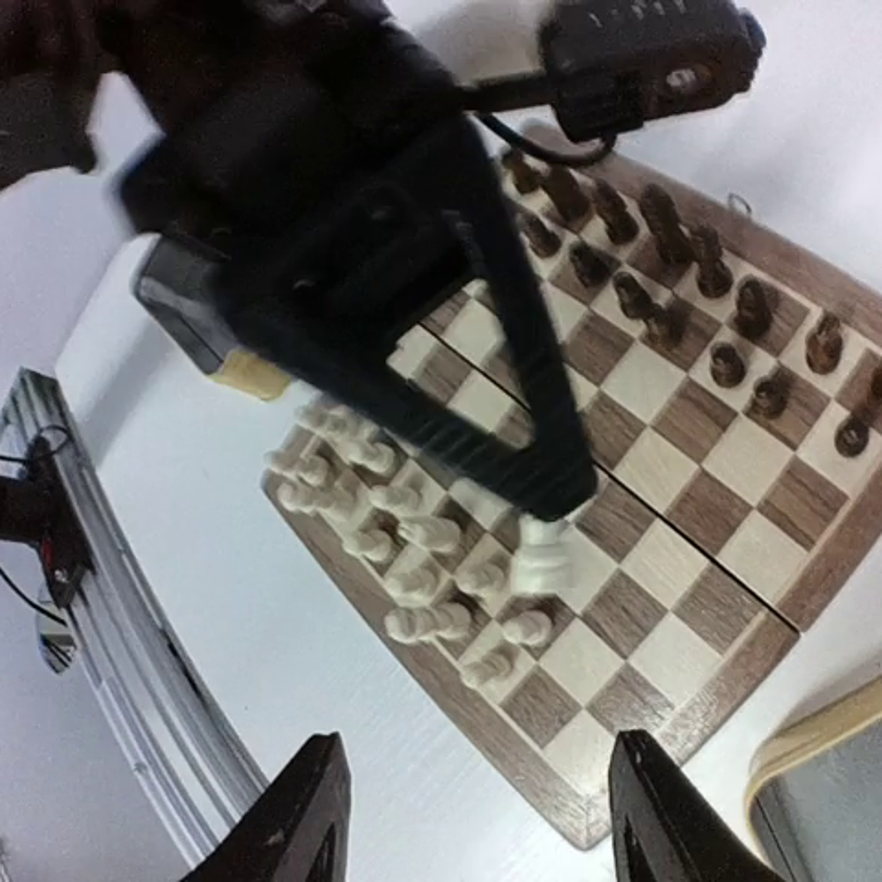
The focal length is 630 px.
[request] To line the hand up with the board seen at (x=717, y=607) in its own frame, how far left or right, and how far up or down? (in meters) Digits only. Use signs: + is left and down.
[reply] (-0.10, 0.09)
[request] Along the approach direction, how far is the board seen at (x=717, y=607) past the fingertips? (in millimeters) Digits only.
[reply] 133
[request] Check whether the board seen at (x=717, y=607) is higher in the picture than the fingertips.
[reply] yes
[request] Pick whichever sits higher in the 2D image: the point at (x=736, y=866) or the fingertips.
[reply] the fingertips
